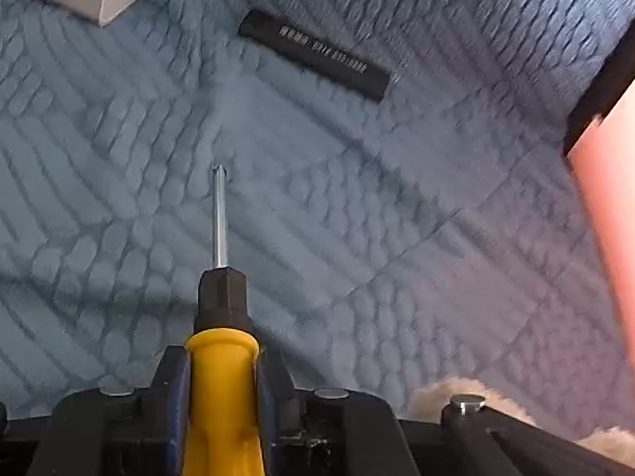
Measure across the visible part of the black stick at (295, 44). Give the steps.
Physical span ≈ 8.5 cm
Edges: (243, 20), (387, 88)
Span in pixels = √((387 − 243)² + (88 − 20)²) = 159 px
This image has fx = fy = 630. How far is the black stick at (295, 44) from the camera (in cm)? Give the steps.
Distance = focal length × physical span ÷ span in pixels = 630 × 8.5 ÷ 159 = 33.7 cm
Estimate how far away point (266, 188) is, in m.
0.259
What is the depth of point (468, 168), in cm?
30.9
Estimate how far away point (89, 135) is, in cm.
25.0
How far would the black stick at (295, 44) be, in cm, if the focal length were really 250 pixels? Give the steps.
Distance = focal length × physical span ÷ span in pixels = 250 × 8.5 ÷ 159 = 13.4 cm
